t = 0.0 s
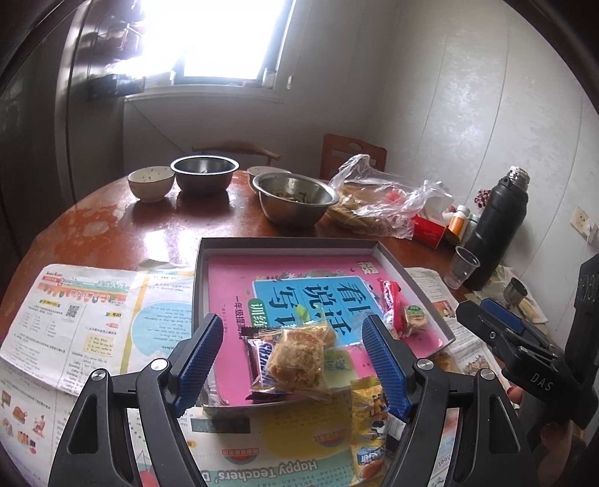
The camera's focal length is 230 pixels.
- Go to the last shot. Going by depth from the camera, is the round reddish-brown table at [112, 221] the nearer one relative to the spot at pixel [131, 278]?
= No.
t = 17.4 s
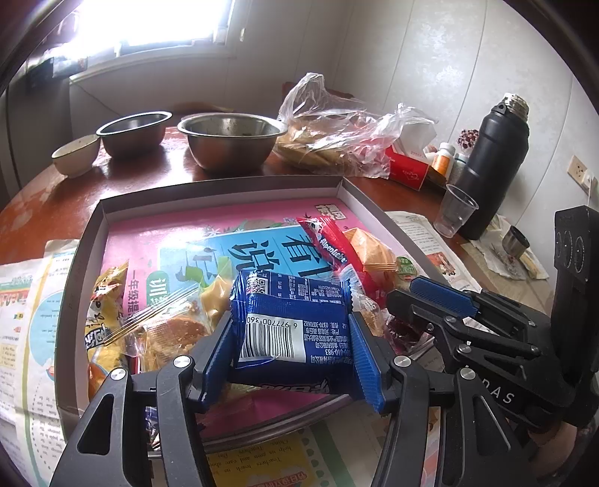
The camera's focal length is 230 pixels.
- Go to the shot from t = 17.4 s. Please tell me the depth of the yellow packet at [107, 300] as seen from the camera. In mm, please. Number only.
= 110
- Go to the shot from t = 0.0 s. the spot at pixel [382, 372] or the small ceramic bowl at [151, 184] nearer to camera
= spot at pixel [382, 372]
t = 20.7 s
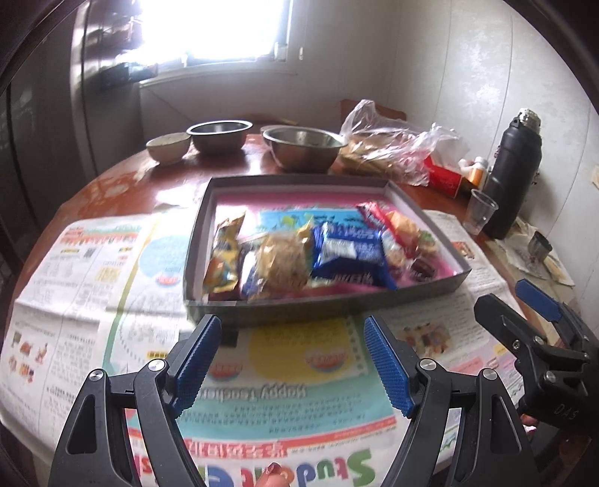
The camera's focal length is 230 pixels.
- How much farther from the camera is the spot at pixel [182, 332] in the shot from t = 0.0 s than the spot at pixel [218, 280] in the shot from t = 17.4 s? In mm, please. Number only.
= 89
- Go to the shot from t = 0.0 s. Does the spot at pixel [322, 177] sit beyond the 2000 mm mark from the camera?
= No.
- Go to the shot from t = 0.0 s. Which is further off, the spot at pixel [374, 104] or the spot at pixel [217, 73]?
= spot at pixel [374, 104]
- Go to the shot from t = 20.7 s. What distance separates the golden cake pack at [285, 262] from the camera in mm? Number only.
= 183
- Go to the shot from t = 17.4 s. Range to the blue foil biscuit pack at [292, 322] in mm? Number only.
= 101
